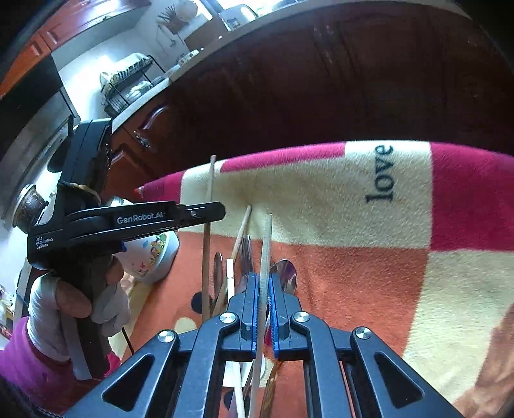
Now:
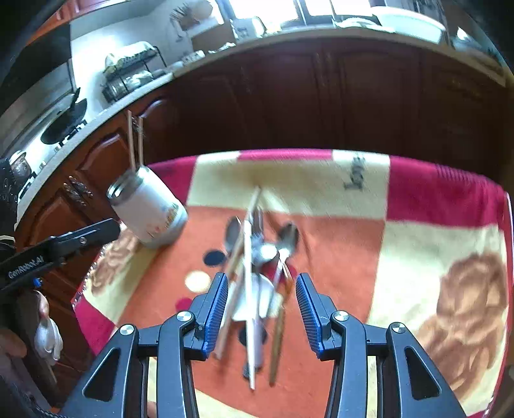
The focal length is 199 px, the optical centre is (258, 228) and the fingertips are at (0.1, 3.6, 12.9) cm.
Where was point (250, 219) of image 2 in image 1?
[238, 249]
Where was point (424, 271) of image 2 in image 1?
[473, 325]
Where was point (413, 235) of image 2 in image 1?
[467, 271]
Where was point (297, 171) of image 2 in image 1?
[296, 179]
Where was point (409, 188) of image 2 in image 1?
[460, 194]
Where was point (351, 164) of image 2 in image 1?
[374, 161]
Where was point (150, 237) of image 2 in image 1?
[139, 275]
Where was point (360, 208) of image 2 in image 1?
[391, 232]
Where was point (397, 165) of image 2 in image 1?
[441, 157]
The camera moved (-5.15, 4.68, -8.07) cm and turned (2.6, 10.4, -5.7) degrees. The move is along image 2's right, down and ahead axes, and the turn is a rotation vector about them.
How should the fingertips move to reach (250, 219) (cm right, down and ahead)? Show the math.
In image 1: (238, 249)
Lens distortion: small
Without the rotation = (238, 249) rotated by (-2.6, -10.4, 5.7) degrees = (198, 255)
Parallax in x = 198 - 250 = -52 px
Pixels from centre = 198 - 258 = -60 px
Depth = (focal length * move right - pixels from centre * move ahead) / parallax = (199 * (-5.15) - (-60) * (-8.07)) / (-52) = (-1024.85 - 484.2) / (-52) = -1509.05 / (-52) = 29.0 cm
Right of the camera = (x - centre x) * depth / focal length = (250 - 258) * 29.0 / 199 = -1.2 cm
Down from the camera = (y - centre y) * depth / focal length = (219 - 228) * 29.0 / 199 = -1.3 cm
From the fingertips = (right, down, depth) - fingertips = (-1.2, -1.3, 29.0) - (0.1, 3.6, 12.9) = (-1.3, -4.9, 16.1) cm
Between the fingers? no
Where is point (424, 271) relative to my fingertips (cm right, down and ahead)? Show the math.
In image 1: (473, 325)
Lens distortion: too large to triangulate
Depth by eye: about 17.7 cm
Right of the camera: about 20.4 cm
Down from the camera: about 5.2 cm
From the fingertips = (right, down, depth) - fingertips = (20.4, 5.2, 17.7) - (0.1, 3.6, 12.9) = (20.3, 1.6, 4.8) cm
Between the fingers? no
